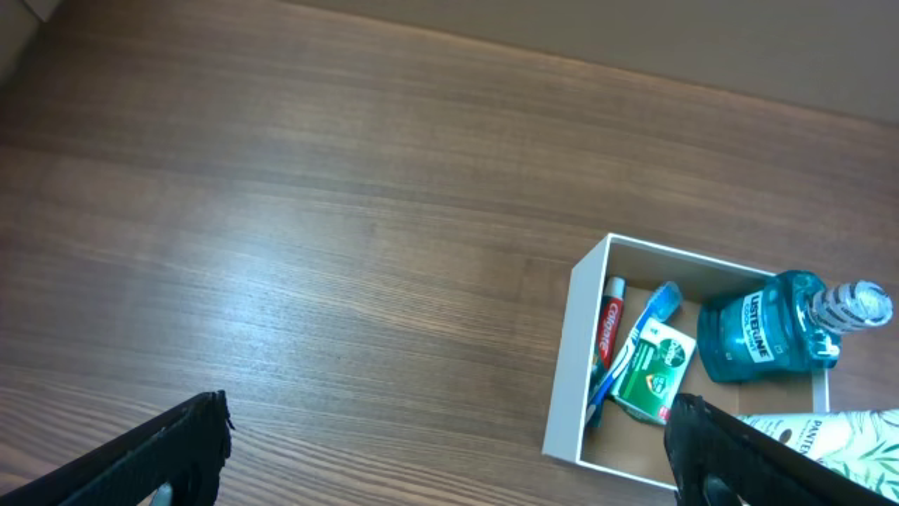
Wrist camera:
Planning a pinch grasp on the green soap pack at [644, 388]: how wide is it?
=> 1.9 inches.
